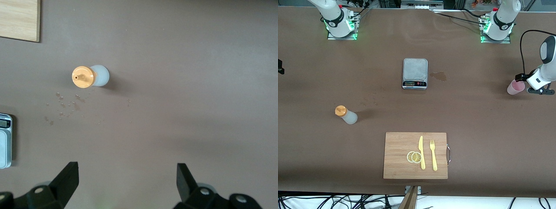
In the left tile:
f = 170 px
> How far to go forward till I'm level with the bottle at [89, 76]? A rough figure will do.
I'd say 26 cm.
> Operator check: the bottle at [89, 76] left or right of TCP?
That's left.
